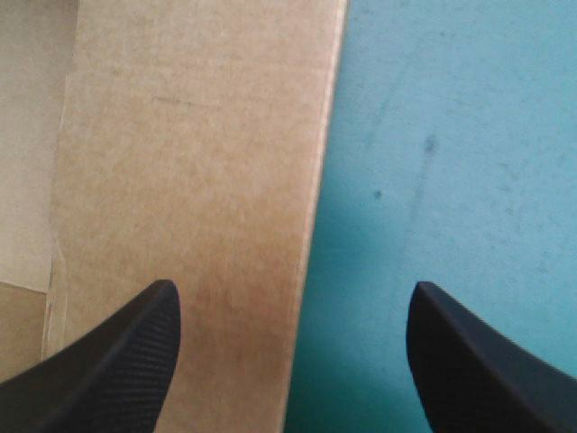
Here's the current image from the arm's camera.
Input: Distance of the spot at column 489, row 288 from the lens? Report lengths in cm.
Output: 24.1
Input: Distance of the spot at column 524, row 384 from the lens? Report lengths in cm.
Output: 7.3
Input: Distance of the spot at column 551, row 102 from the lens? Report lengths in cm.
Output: 24.0
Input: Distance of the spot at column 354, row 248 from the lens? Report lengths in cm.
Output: 24.6
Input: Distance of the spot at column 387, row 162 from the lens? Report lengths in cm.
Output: 24.5
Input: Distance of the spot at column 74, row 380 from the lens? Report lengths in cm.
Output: 7.3
